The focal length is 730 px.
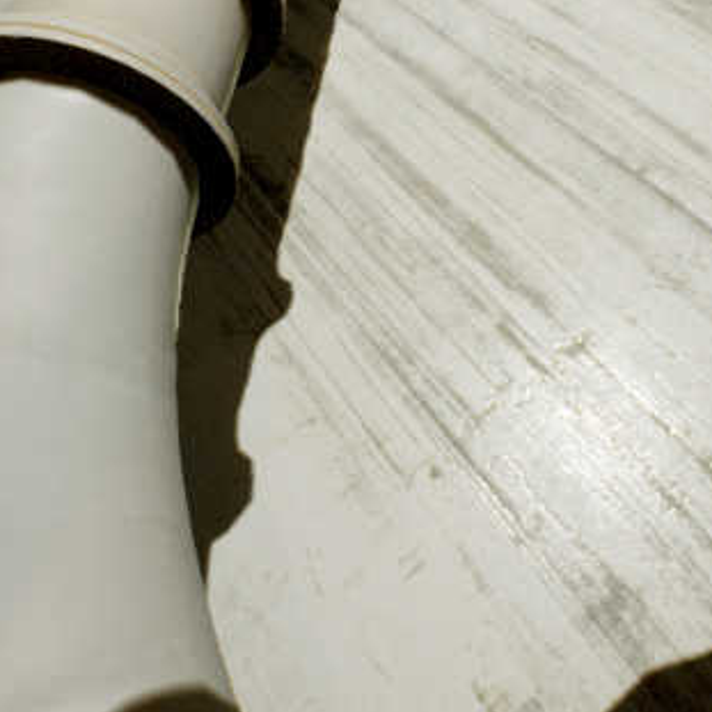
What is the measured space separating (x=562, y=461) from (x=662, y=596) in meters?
0.38

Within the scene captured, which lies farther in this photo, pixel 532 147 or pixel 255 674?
pixel 532 147

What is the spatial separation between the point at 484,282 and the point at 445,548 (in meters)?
0.80

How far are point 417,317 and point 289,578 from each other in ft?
2.69

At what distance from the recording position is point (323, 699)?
1.93 meters

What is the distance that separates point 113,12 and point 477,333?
1.37m

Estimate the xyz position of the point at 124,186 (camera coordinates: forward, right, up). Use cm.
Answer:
(125, -40, 30)

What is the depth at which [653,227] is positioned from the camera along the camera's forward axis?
89.1 inches

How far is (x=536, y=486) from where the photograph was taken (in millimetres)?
2016

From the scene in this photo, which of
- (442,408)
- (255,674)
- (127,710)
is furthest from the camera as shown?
(442,408)

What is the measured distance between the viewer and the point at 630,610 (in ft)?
6.07

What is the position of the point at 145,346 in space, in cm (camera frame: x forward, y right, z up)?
(119, -33, 2)

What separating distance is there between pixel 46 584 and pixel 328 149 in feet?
6.86

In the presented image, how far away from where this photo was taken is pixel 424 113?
8.85 ft

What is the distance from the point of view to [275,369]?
2.35 m

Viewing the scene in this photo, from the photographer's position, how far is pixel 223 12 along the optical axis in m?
1.53

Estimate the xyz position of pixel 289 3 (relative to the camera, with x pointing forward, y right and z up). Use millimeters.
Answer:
(3194, -313, 1654)

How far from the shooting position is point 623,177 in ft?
7.77

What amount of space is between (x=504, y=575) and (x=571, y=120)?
1556mm

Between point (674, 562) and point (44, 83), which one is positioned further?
point (674, 562)

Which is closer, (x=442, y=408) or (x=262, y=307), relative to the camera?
(x=442, y=408)

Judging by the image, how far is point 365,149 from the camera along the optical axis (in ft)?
8.78

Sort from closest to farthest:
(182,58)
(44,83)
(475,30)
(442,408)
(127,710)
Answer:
(127,710) < (44,83) < (182,58) < (442,408) < (475,30)
